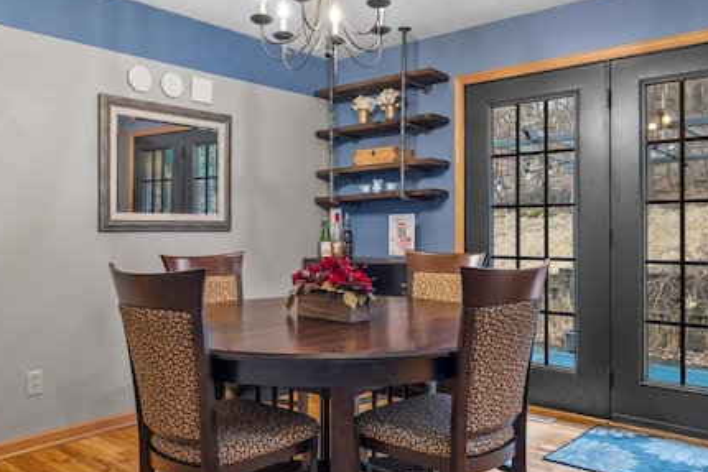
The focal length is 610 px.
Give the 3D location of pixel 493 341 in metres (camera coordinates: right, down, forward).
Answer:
(0.41, 0.31, 1.81)

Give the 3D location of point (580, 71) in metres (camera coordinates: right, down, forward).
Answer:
(1.34, -0.97, 3.63)

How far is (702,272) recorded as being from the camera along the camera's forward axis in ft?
10.6

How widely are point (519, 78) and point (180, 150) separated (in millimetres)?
2165

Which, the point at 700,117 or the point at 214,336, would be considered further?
the point at 700,117

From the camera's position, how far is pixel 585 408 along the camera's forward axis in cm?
361

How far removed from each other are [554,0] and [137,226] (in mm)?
2780

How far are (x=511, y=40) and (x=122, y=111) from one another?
2.42 meters

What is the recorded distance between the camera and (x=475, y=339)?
69.3 inches

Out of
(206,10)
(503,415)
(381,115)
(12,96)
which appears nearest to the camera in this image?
(503,415)

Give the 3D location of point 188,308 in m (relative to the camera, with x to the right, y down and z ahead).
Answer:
(-0.46, 0.20, 1.69)

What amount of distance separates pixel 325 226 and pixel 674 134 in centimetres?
234

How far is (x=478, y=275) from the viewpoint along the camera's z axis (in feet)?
5.66

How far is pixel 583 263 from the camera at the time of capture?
142 inches

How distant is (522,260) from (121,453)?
2.56 metres

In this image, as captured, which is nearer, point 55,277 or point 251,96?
point 55,277

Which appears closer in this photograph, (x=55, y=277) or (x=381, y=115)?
(x=55, y=277)

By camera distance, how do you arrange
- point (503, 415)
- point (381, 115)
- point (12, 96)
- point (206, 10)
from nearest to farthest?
point (503, 415) < point (12, 96) < point (206, 10) < point (381, 115)

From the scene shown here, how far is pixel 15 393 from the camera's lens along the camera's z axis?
3.06 meters

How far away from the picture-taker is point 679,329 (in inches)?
130

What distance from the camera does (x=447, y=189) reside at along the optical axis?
4.15 meters

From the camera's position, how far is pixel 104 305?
3418mm

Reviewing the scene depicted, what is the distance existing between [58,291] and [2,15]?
1421 mm
